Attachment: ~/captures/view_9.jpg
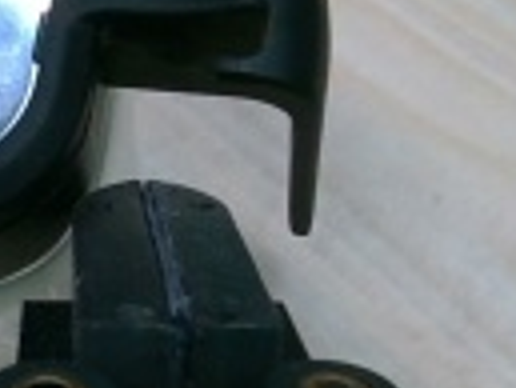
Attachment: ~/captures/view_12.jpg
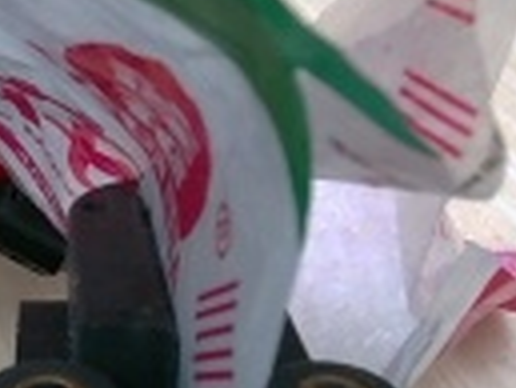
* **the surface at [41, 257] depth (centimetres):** 20.0
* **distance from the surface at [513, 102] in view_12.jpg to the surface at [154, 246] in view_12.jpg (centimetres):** 19.2
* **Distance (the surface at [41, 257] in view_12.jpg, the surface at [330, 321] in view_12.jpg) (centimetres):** 7.7
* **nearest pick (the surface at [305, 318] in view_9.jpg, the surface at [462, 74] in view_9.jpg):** surface at [305, 318] in view_9.jpg
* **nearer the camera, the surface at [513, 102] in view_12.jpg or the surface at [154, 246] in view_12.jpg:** surface at [154, 246] in view_12.jpg
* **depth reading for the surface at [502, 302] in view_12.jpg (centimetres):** 23.2
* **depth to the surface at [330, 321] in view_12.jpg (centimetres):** 23.1
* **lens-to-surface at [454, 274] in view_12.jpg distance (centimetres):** 23.4
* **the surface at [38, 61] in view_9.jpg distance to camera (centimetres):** 9.0
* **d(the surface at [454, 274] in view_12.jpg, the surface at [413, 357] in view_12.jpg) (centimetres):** 2.5
